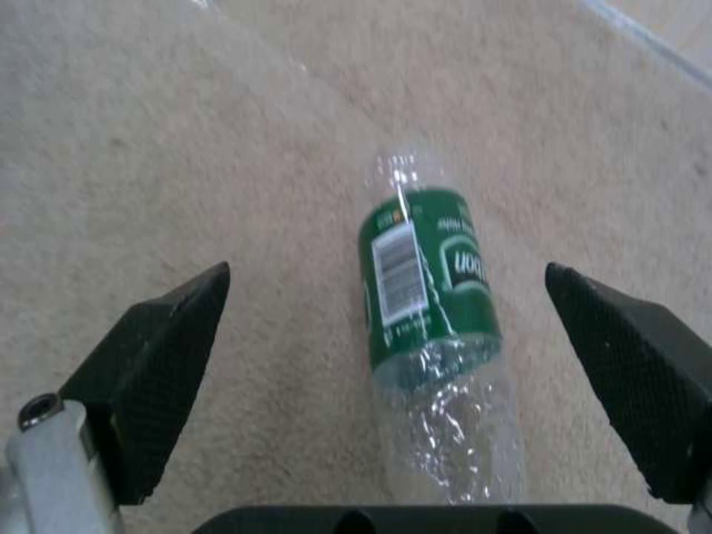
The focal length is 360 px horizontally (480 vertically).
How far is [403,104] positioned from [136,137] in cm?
16.5

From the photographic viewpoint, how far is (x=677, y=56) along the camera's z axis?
1.444ft

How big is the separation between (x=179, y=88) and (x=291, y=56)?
2.94 inches

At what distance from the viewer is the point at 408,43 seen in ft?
0.936

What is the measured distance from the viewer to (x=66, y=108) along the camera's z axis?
18.3 centimetres

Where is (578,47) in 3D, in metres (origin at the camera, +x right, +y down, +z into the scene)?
(0.229, -0.173, 0.371)

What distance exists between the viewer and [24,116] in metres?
0.175

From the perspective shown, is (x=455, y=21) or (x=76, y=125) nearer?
(x=76, y=125)

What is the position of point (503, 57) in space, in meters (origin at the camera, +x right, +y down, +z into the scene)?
(0.128, -0.139, 0.315)

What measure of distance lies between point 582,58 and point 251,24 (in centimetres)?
32.0

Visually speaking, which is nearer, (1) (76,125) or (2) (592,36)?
(1) (76,125)

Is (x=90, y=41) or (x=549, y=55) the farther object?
(x=549, y=55)

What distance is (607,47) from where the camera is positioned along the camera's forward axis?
0.392 meters

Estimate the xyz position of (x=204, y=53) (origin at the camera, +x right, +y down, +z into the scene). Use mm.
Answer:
(-95, -101, 224)

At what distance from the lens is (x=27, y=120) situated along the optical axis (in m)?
0.175

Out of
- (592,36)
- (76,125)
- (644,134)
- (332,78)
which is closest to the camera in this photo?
(76,125)

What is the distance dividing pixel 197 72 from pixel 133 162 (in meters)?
0.056

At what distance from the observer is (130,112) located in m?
0.193

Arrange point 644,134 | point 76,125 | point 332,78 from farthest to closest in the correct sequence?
point 644,134
point 332,78
point 76,125

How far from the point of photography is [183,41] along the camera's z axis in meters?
0.224

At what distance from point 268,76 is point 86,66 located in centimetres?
9.8

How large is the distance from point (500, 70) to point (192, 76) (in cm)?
24.0

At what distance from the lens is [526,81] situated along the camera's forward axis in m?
0.306
